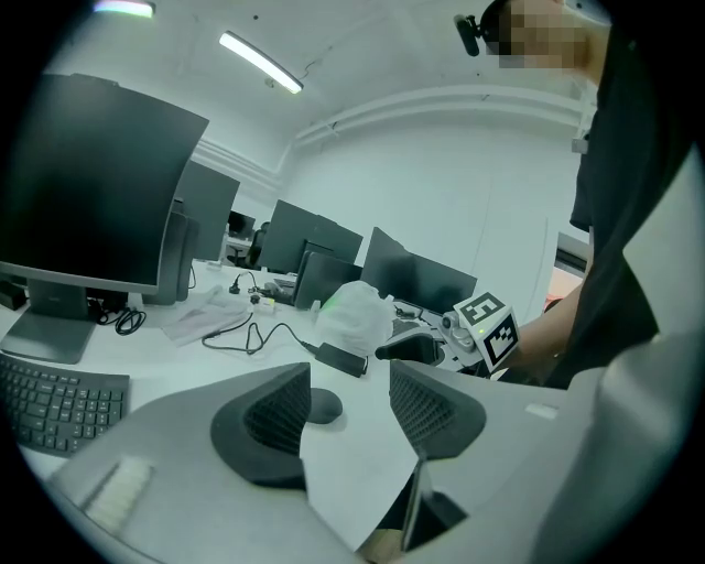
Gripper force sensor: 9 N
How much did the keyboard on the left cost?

I can't tell the keyboard's price from a photo.

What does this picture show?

A gripper's two dark, textured fingers reach over a white desk with monitors, a keyboard, cables and a plastic bag, while a person in a dark top stands on the right.

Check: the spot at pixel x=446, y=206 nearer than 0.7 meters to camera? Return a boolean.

False

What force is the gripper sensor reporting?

The gripper force sensor reports 9 N.

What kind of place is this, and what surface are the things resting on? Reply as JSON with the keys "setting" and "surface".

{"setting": "office", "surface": "white desk"}

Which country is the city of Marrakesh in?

Morocco

